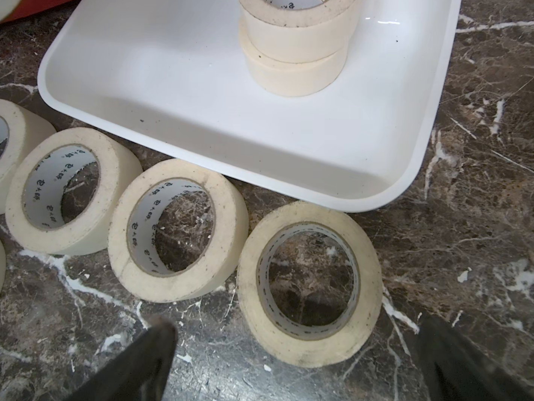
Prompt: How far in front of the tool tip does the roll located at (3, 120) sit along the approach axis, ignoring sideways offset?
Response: About 8.2 in.

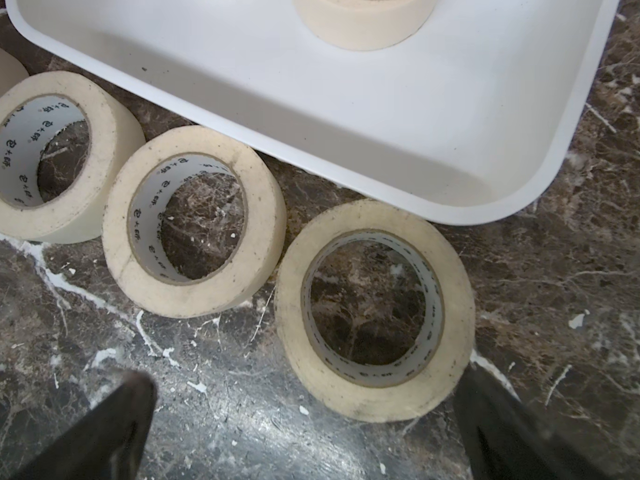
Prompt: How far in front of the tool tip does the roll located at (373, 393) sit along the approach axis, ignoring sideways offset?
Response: About 1.9 in.

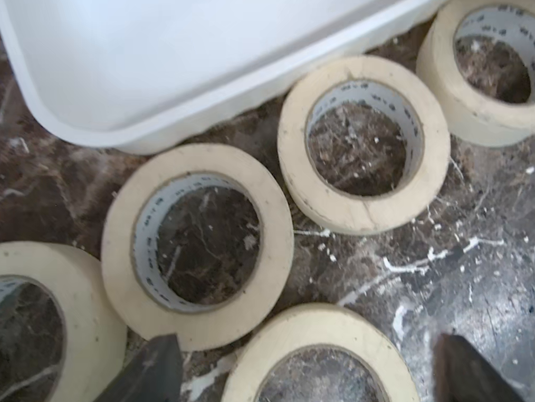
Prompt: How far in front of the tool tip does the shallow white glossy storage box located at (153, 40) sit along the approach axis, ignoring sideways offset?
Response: About 9.3 in.

